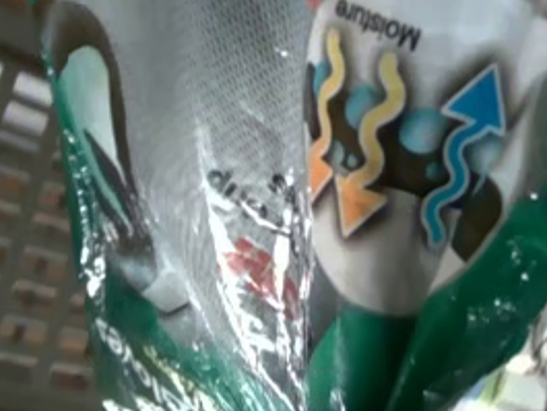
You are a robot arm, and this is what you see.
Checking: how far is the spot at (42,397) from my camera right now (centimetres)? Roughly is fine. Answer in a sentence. The spot at (42,397) is at a depth of 42 centimetres.
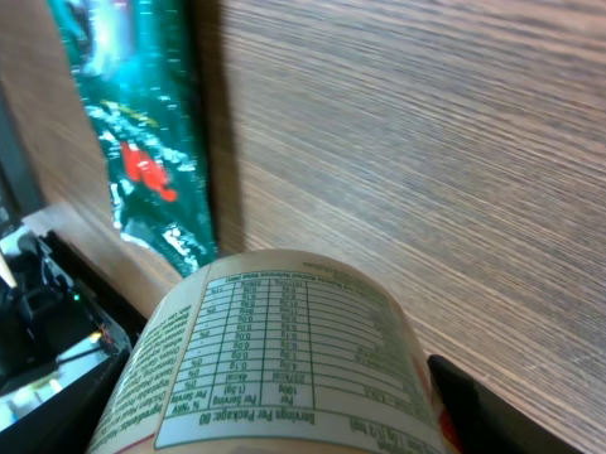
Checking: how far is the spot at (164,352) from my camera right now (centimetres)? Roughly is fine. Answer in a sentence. The spot at (164,352) is at a depth of 7 centimetres.
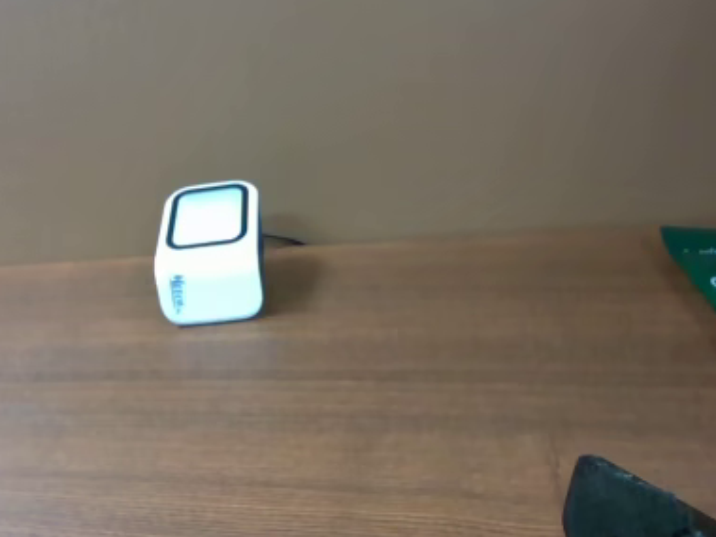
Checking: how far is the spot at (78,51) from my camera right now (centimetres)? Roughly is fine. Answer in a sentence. The spot at (78,51) is at a depth of 56 centimetres.
